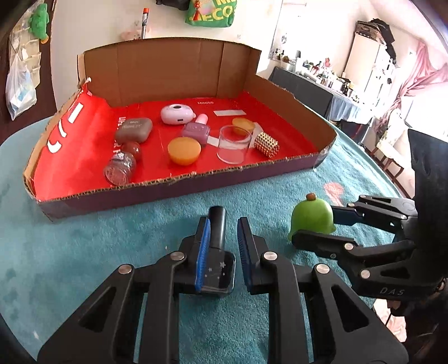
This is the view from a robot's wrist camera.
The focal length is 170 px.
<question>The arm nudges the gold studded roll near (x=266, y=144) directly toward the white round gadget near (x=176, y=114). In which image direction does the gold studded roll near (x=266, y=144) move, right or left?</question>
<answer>left</answer>
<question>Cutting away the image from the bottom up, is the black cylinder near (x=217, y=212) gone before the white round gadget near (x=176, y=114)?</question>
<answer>yes</answer>
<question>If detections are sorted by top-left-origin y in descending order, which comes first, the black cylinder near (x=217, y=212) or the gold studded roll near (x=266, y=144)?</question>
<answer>the black cylinder</answer>
